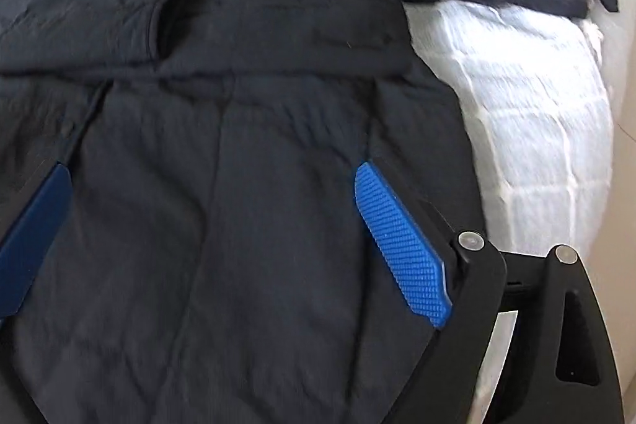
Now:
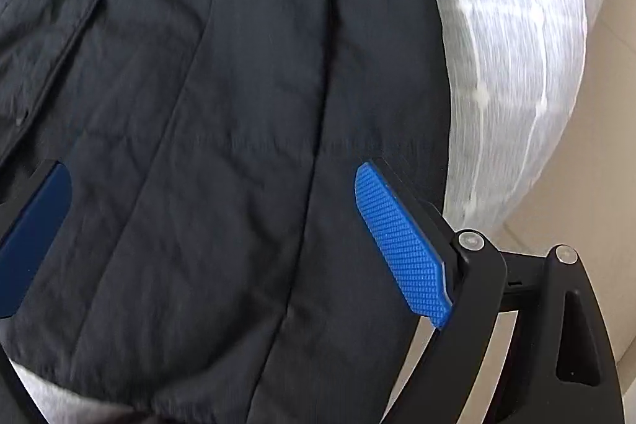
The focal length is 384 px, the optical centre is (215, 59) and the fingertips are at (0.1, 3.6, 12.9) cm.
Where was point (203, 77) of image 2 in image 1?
[212, 297]
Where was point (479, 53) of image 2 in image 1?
[516, 245]
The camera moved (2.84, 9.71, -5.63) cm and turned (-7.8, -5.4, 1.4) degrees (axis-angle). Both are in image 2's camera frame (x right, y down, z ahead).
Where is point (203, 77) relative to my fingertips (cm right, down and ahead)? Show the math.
Match in image 1: (212, 297)
Lens distortion: too large to triangulate
Depth by eye ≈ 25.9 cm
Right of the camera = (x - centre x) × depth / focal length = (203 - 215) × 25.9 / 384 = -0.8 cm
Down from the camera = (y - centre y) × depth / focal length = (77 - 59) × 25.9 / 384 = 1.2 cm
From the fingertips = (right, down, depth) - fingertips = (-0.8, 1.2, 25.9) - (0.1, 3.6, 12.9) = (-0.9, -2.4, 13.0) cm
Between the fingers? no
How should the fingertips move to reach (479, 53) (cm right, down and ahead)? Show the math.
Match in image 1: (516, 245)
Lens distortion: too large to triangulate
Depth by eye ≈ 21.4 cm
Right of the camera ≈ 17.8 cm
Down from the camera ≈ -0.4 cm
From the fingertips = (right, down, depth) - fingertips = (17.8, -0.4, 21.4) - (0.1, 3.6, 12.9) = (17.7, -4.0, 8.5) cm
Between the fingers? no
